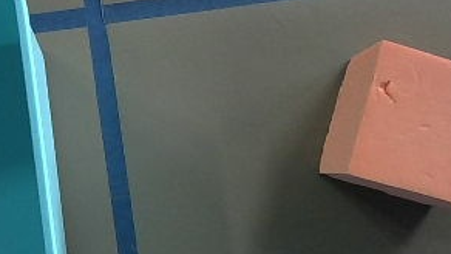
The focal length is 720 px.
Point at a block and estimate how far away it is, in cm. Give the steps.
Position in the image: (419, 120)
Edges: (399, 196), (439, 57)
Size in pixels = √((439 - 399)² + (196 - 57)²) = 145 px
Actual size ≈ 6.3 cm
Depth = focal length · actual size / size in pixels = 720 · 6.3 / 145 = 31.3 cm
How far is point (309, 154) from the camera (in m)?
0.370
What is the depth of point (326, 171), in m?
0.351
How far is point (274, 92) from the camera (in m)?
0.370
